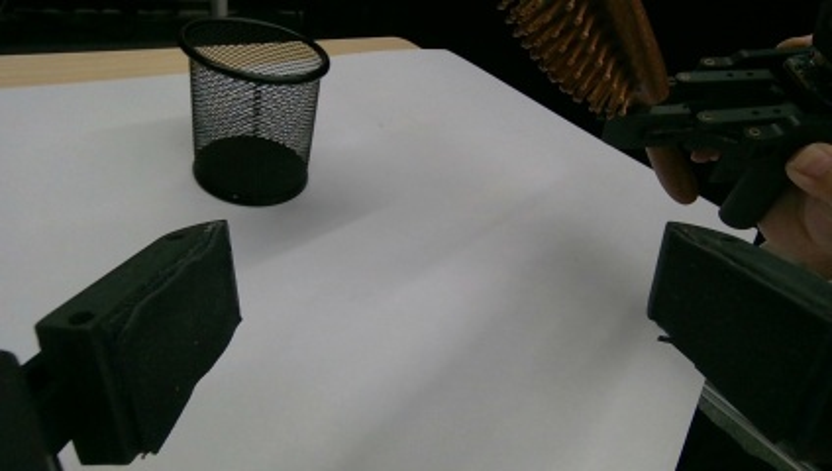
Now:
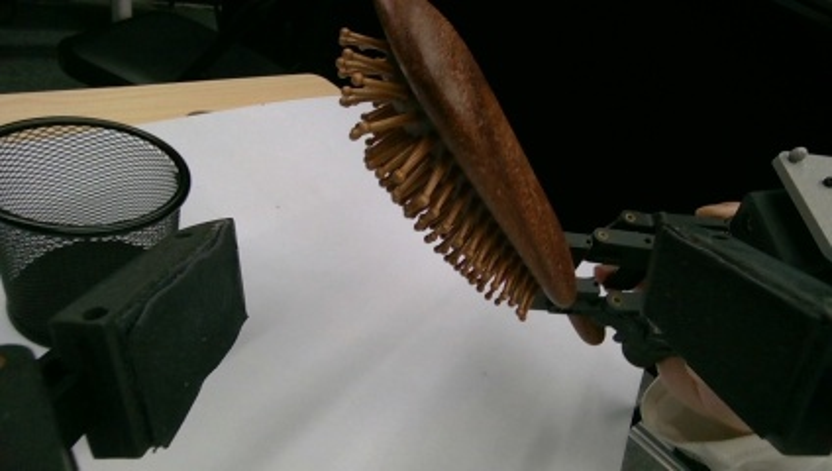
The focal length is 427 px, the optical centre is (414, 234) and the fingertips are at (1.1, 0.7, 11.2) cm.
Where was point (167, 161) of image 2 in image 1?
[308, 50]
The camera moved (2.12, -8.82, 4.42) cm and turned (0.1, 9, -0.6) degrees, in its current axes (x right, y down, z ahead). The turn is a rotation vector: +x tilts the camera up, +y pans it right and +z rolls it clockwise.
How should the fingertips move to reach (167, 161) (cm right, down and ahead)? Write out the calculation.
In image 1: (308, 50)
Lens distortion: small
Without the rotation = (308, 50) rotated by (-0.1, -9, 0.6) degrees = (235, 40)
Shift in y = 40 − 161 = -121 px
Pixels from centre = 40 − 234 = -194 px
Depth = (focal length × move down − pixels from centre × move ahead) / shift = (427 × (-8.82) − (-194) × 4.42) / (-121) = (-3766.14 − (-857.48)) / (-121) = -2908.66 / (-121) = 24.0 cm
Right of the camera = (x − centre x) × depth / focal length = (167 − 414) × 24.0 / 427 = -13.9 cm
Down from the camera = (y − centre y) × depth / focal length = (161 − 234) × 24.0 / 427 = -4.1 cm
Offset = (right, down, depth) − fingertips = (-13.9, -4.1, 24.0) − (1.1, 0.7, 11.2) = (-15.0, -4.8, 12.8) cm
Would closing now pinch that exact spot? no
